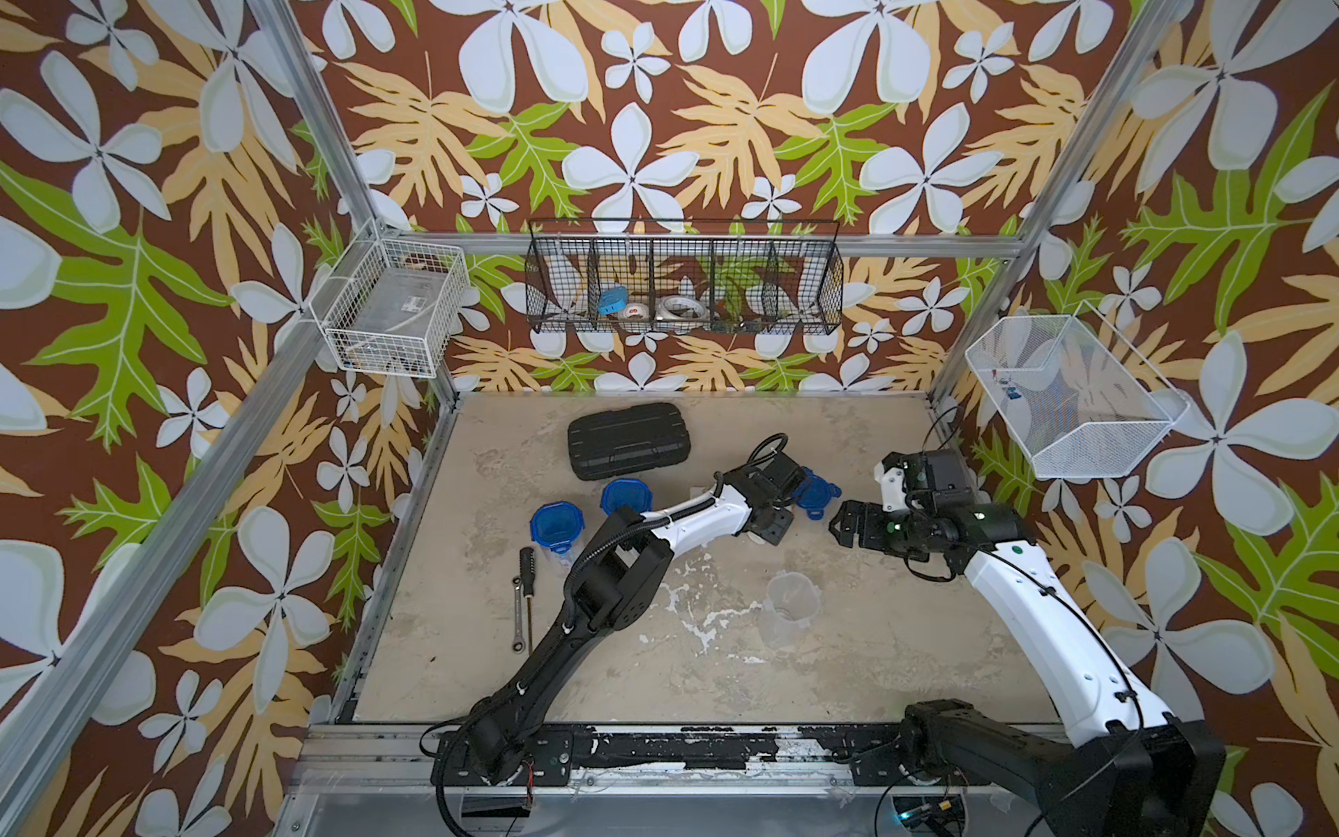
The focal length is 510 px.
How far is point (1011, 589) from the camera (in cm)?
49.4
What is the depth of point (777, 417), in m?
1.205
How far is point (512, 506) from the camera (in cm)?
103.9
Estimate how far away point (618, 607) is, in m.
0.596
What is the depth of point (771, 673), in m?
0.843
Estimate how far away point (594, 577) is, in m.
0.618
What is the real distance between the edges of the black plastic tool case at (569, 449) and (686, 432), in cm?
25.0
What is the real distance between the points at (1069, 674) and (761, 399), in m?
0.868
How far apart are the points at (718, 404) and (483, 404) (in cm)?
56.8
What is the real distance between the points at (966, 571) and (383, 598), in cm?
96.8
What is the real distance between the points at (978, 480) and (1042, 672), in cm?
75.9
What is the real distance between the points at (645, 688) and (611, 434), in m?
0.500
